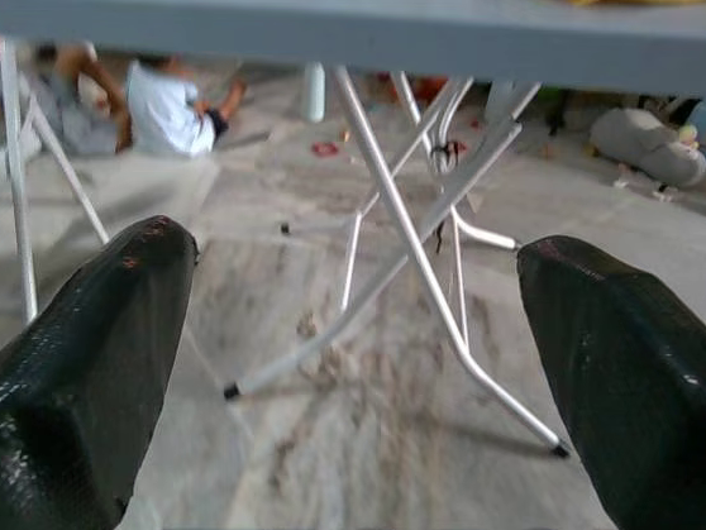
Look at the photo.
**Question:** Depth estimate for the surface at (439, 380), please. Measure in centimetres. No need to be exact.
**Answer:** 102 centimetres

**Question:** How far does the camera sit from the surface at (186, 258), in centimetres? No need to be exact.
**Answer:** 9 centimetres

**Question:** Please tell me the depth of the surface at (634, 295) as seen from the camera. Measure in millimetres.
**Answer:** 71 millimetres

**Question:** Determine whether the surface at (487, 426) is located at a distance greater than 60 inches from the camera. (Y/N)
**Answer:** N

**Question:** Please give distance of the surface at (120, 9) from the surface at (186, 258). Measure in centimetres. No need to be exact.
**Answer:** 37 centimetres

